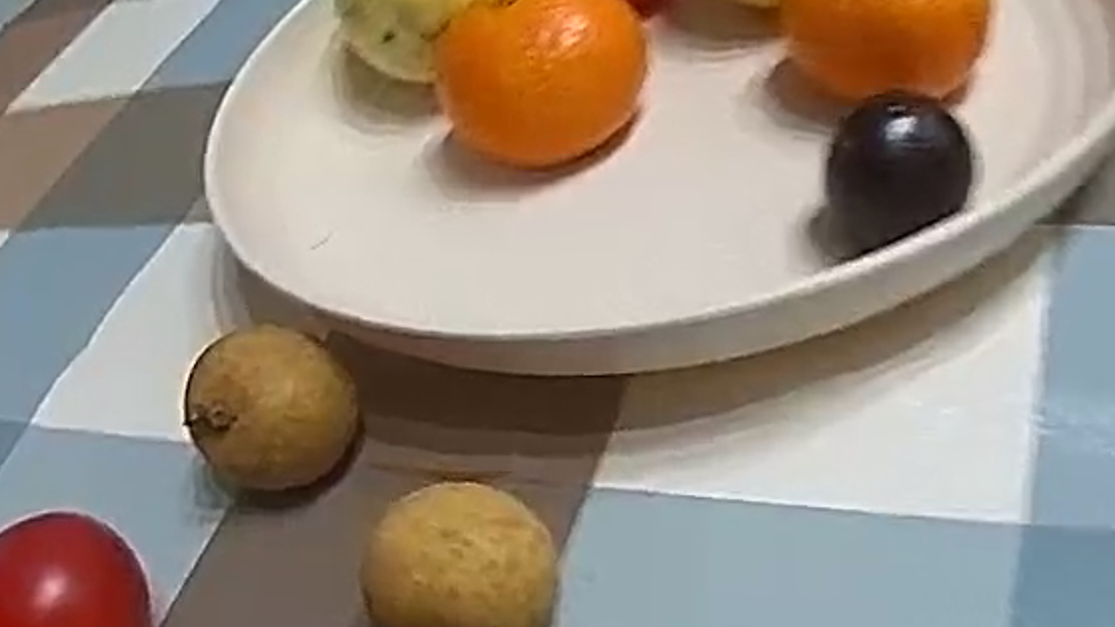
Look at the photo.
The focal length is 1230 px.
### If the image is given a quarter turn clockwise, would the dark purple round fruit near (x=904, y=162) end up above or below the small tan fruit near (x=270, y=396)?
below

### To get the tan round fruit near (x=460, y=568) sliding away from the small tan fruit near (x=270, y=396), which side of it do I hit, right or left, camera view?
left

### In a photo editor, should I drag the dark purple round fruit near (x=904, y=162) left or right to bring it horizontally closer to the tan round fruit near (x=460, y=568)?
left

